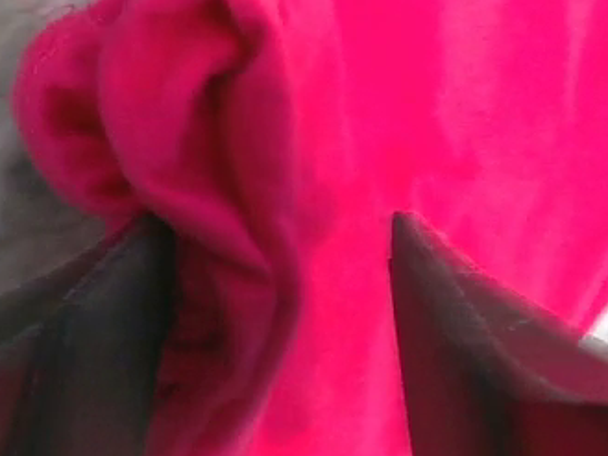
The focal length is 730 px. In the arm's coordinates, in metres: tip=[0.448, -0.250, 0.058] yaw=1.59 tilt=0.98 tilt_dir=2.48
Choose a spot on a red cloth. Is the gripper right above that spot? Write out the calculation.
Red cloth: at (174, 100)
Spot straight below the gripper: (275, 221)
Gap right in the image ≈ -0.019 m
Gap up in the image ≈ 0.025 m
Image right, in the arm's axes = (cos(yaw), sin(yaw)) = (cos(1.59), sin(1.59)) = (-0.019, 1.000)
Image up, in the arm's axes = (-sin(yaw), cos(yaw)) = (-1.000, -0.019)
Move = gap right × image right + gap up × image up = -0.019 × (-0.019, 1.000) + 0.025 × (-1.000, -0.019) = (-0.025, -0.019) m
Goal = tip + move = (0.448, -0.250) + (-0.025, -0.019) = (0.423, -0.269) m
Length of the move = √((-0.025)² + (-0.019)²) = 0.031 m
Lined up (within 0.02 m)? 0.031 ≥ 0.02, so no
